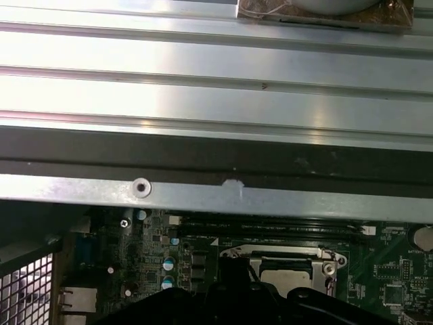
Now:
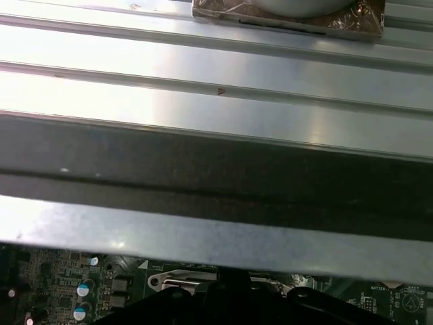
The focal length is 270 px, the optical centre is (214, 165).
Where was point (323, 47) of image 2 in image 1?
[356, 40]
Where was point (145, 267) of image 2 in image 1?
[216, 244]
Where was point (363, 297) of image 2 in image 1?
[401, 259]
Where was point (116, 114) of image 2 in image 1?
[175, 112]
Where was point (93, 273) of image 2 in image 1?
[172, 252]
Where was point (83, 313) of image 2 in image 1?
[170, 284]
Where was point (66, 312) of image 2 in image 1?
[153, 284]
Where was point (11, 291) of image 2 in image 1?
[110, 268]
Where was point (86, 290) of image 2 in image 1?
[171, 265]
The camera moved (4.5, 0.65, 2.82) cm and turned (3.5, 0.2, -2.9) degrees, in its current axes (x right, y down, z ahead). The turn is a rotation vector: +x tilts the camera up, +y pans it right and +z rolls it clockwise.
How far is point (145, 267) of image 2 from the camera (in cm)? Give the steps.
In image 1: (216, 244)
Lens distortion: small
With the camera's turn undone = (216, 244) rotated by (-3.5, -0.2, 2.9) degrees = (211, 262)
Parallax in x = 211 − 145 = 66 px
Pixels from centre = 211 − 214 = -3 px
Depth = (focal length × move right − pixels from centre × move ahead) ÷ parallax = (270 × 4.5 − (-3) × 2.82) ÷ 66 = (1215 − (-8.46)) ÷ 66 = 1223.46 ÷ 66 = 18.5 cm
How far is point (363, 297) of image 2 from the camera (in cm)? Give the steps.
In image 1: (401, 259)
Lens distortion: small
With the camera's turn undone = (401, 259) rotated by (-3.5, -0.2, 2.9) degrees = (399, 287)
Parallax in x = 399 − 363 = 36 px
Pixels from centre = 399 − 214 = 185 px
Depth = (focal length × move right − pixels from centre × move ahead) ÷ parallax = (270 × 4.5 − 185 × 2.82) ÷ 36 = (1215 − 521.7) ÷ 36 = 693.3 ÷ 36 = 19.3 cm
